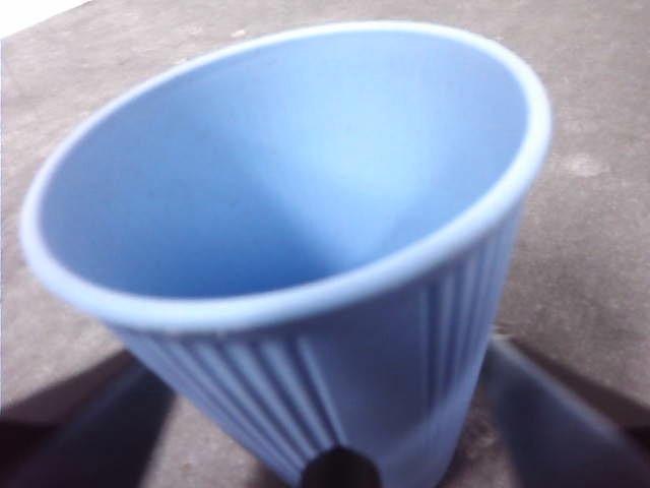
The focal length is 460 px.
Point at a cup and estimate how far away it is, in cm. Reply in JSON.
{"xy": [285, 218], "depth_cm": 12.8}
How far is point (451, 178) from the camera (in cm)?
10.2
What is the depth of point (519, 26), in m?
0.352
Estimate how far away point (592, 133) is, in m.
0.236
